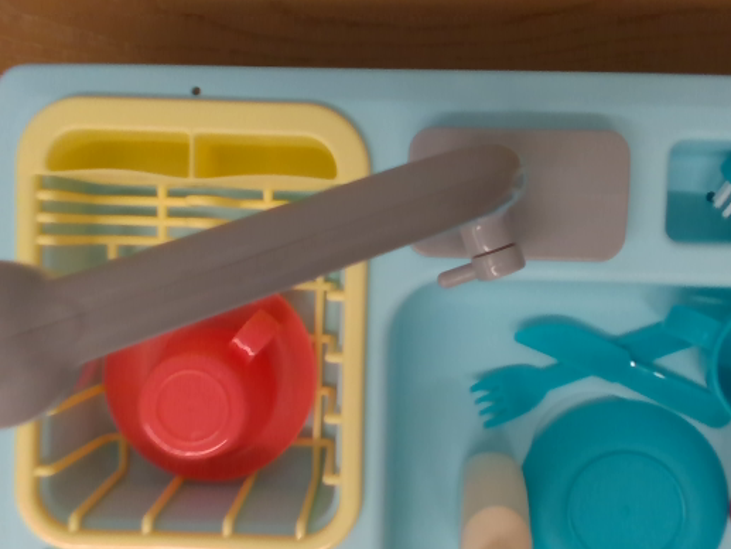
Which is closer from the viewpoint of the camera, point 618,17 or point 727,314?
point 727,314

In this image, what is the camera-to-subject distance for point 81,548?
0.35m

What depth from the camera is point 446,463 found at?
41.3cm

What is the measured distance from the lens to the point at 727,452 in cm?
40.7

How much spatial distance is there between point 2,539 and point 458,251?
0.23 meters

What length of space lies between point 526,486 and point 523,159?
164mm

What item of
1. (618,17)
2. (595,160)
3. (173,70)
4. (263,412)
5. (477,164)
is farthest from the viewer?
(618,17)

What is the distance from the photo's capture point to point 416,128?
0.35 meters

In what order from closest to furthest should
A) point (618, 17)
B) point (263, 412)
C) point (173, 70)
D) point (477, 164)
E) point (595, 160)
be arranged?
1. point (477, 164)
2. point (595, 160)
3. point (173, 70)
4. point (263, 412)
5. point (618, 17)

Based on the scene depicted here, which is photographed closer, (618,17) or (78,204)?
(78,204)

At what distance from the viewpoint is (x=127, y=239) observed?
39.3 centimetres

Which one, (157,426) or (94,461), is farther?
(94,461)

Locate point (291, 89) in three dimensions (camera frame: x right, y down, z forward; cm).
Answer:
(-3.0, -7.5, 35.4)

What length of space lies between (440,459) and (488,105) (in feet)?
0.56

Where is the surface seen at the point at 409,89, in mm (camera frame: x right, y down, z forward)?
(18, -74, 350)

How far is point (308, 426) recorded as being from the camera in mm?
412

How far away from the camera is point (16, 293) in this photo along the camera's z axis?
6.34 inches

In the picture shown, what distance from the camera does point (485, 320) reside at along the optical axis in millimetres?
409

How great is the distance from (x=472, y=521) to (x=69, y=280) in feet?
0.73

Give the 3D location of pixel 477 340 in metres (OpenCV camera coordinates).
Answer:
(0.053, 0.031, 0.410)

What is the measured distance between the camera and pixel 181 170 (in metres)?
0.37

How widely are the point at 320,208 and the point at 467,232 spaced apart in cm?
12.5

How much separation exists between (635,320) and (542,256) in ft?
0.32
